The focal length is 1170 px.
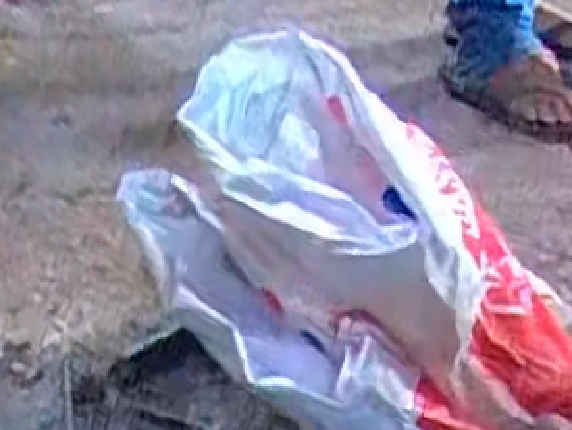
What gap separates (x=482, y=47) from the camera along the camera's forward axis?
1.597m

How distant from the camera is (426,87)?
159.5 centimetres

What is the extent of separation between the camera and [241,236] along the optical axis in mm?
837

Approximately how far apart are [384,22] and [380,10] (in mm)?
59

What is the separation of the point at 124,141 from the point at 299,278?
89.1cm

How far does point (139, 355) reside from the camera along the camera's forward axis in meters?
0.994

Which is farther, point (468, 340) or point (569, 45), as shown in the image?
point (569, 45)

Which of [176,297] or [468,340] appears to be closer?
[468,340]

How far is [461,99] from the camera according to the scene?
155.7cm

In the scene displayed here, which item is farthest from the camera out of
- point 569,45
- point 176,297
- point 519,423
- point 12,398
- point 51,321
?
point 569,45

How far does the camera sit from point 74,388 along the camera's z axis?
0.984 metres

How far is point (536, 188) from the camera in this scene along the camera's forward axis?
4.177ft

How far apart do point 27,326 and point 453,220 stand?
42.3 cm

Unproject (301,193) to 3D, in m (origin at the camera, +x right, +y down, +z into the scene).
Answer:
(0.011, -0.014, 0.816)

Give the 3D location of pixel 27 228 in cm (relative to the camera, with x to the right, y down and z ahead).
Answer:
(-27.8, 1.6, 130.0)

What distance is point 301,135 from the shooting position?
39.76 inches

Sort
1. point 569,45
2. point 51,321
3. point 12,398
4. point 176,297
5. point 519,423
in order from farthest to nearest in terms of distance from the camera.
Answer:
point 569,45 → point 51,321 → point 12,398 → point 176,297 → point 519,423

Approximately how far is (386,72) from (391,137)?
2.661ft

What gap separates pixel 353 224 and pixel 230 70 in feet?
1.118

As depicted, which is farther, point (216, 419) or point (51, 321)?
point (51, 321)

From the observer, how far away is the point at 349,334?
69.2cm

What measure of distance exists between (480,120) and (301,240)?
0.819m

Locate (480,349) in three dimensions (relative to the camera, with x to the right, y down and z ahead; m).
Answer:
(0.122, 0.084, 0.729)
